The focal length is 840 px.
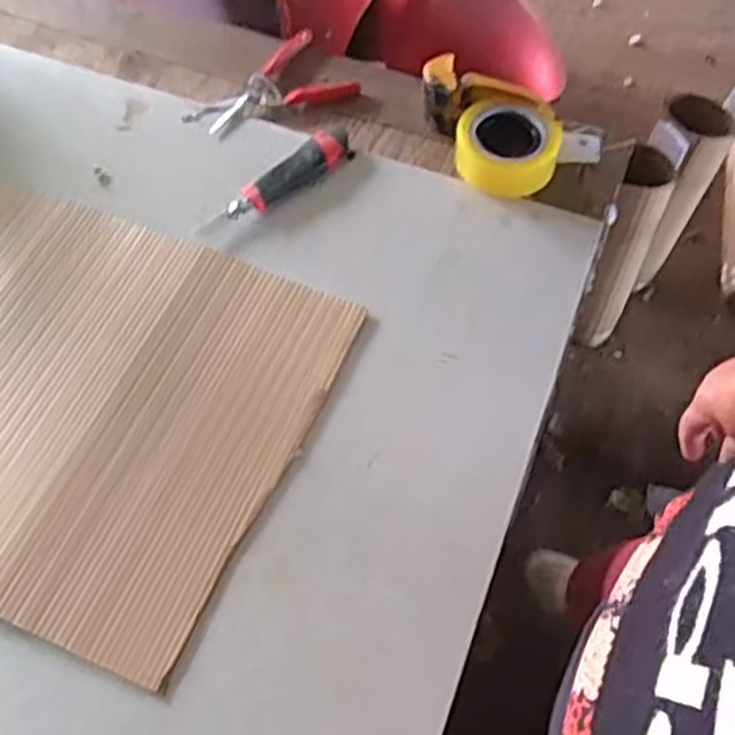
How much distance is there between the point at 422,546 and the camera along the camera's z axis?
77.7 cm

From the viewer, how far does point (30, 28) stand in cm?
108.7

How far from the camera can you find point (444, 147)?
1009 millimetres

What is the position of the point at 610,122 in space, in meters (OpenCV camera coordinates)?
(0.621, -0.627, 2.095)

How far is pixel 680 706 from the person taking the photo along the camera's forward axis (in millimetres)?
262

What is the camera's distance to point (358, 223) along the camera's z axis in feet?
3.02

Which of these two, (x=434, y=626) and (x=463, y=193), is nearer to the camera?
(x=434, y=626)

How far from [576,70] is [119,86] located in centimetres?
137.7

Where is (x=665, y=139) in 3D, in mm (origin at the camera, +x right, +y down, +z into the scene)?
(481, -368, 1321)

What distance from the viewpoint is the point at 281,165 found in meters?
0.94

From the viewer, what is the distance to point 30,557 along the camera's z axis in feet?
2.48

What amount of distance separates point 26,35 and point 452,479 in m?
0.79

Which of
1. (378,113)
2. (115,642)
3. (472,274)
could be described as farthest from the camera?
(378,113)

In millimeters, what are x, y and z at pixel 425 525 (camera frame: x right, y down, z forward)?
(54, 146, 787)

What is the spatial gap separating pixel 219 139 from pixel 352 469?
0.44 m

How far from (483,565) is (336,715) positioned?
18.0 centimetres

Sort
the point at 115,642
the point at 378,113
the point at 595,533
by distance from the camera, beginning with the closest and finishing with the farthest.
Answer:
the point at 115,642 → the point at 378,113 → the point at 595,533

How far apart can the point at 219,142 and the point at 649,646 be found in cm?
81.7

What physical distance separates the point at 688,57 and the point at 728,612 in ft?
7.15

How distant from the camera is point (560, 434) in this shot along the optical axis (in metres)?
1.54

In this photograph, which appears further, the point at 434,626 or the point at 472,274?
the point at 472,274

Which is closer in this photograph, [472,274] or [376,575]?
[376,575]

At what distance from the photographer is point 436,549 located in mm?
778
